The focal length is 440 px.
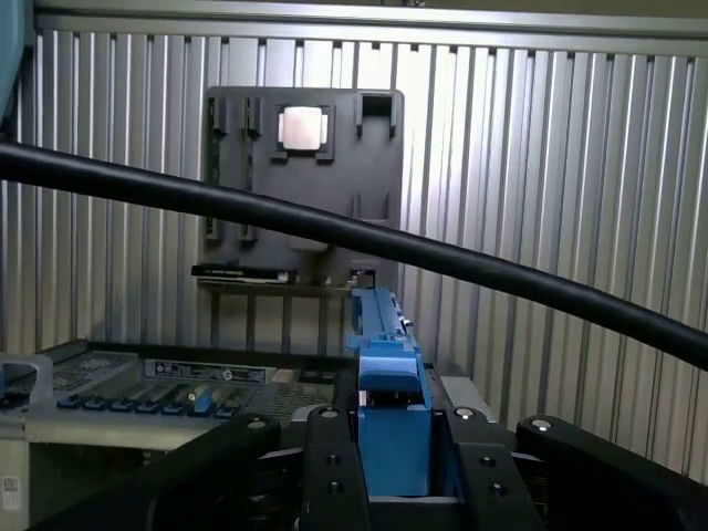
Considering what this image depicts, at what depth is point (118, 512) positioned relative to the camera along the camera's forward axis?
72 millimetres

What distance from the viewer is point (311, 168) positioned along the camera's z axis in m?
0.446

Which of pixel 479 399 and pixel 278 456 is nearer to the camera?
pixel 278 456

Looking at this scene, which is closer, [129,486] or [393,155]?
[129,486]

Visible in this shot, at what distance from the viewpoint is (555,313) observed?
45.5 cm

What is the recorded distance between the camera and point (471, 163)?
448mm

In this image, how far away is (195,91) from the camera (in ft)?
1.478

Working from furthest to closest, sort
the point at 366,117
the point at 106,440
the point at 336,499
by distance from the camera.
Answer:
the point at 366,117, the point at 106,440, the point at 336,499

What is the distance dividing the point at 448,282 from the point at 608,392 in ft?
0.684

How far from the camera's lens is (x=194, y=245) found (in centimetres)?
46.1

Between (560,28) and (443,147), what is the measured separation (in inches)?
6.65

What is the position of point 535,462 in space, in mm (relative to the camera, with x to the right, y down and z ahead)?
(42, 45, 100)

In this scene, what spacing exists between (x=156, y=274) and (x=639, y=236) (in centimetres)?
51.0

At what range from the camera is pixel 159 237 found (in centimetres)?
46.2

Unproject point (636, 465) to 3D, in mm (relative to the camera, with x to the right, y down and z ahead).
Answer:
(57, 40, 87)

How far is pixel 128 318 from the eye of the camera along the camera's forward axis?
46.8cm

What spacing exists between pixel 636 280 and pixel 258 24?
0.474m

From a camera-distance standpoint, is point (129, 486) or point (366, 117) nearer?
point (129, 486)

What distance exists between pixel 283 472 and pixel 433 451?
0.043 m

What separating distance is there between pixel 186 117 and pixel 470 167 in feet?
0.987

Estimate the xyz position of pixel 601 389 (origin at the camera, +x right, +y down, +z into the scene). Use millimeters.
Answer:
(264, 128, 459)

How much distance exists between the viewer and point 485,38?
0.441 metres

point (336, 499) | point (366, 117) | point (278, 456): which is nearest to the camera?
point (336, 499)
